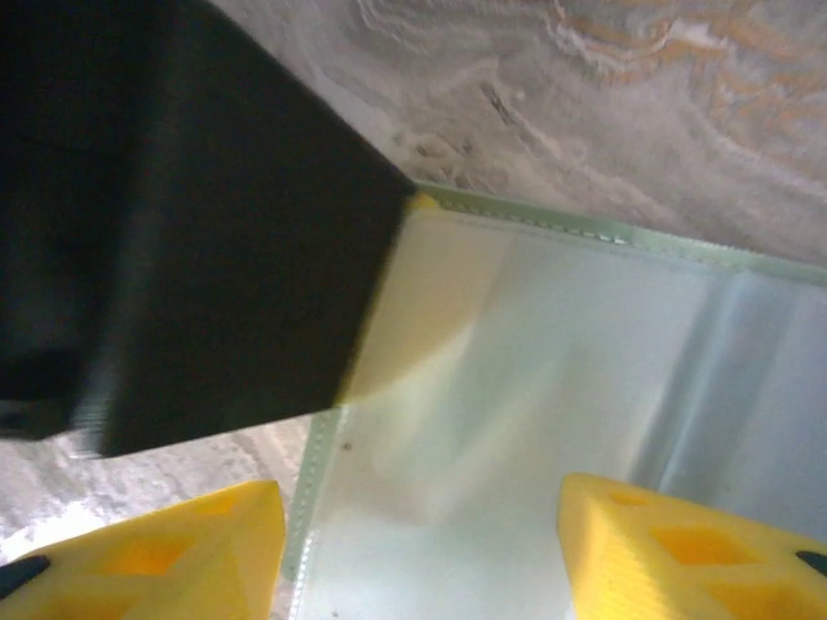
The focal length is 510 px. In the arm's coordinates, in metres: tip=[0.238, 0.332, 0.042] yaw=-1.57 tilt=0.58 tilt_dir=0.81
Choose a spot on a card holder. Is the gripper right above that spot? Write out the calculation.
Card holder: at (543, 336)
Where the gripper would land: (467, 458)
Error right in the image ≈ 0.017 m
Error up in the image ≈ 0.029 m
Image right, in the arm's axes = (cos(yaw), sin(yaw)) = (cos(-1.57), sin(-1.57)) = (0.001, -1.000)
Image up, in the arm's axes = (-sin(yaw), cos(yaw)) = (1.000, 0.001)
Move = error right × image right + error up × image up = 0.017 × (0.001, -1.000) + 0.029 × (1.000, 0.001) = (0.029, -0.017) m
Target = tip + move = (0.238, 0.332) + (0.029, -0.017) = (0.267, 0.315) m
Distance to move = √(0.029² + (-0.017)²) = 0.034 m
Lined up (within 0.02 m)? 0.034 ≥ 0.02, so no
